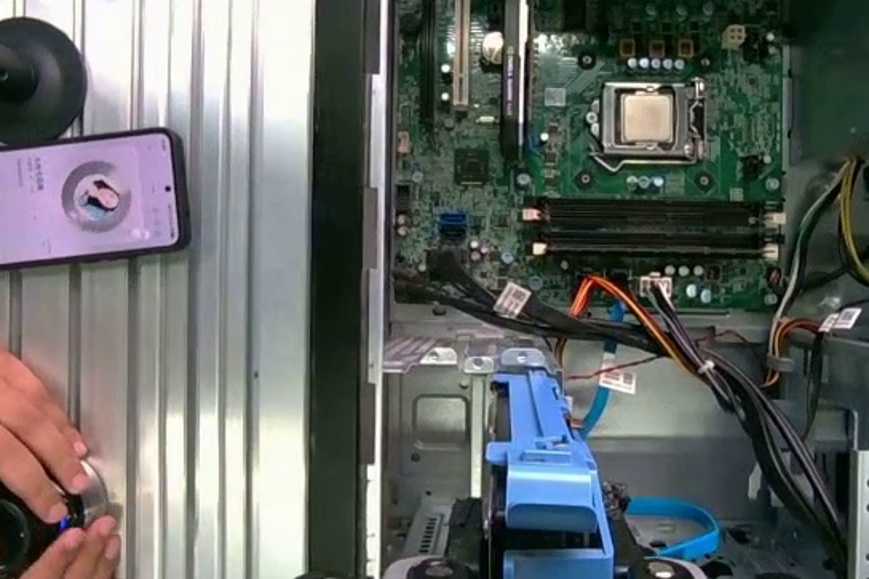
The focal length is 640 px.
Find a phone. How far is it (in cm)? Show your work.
Position in the image: (93, 199)
Opposite edges: (79, 137), (91, 260)
Apparent size = sqrt((91 - 79)**2 + (260 - 137)**2) = 124 px
Actual size ~ 7.9 cm
Depth = focal length * actual size / apparent size = 640 * 7.9 / 124 = 40.8 cm
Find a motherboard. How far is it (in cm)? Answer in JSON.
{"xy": [590, 80], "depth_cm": 39.6}
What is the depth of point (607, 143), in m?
0.39
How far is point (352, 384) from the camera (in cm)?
24.0
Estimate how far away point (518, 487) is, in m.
0.13
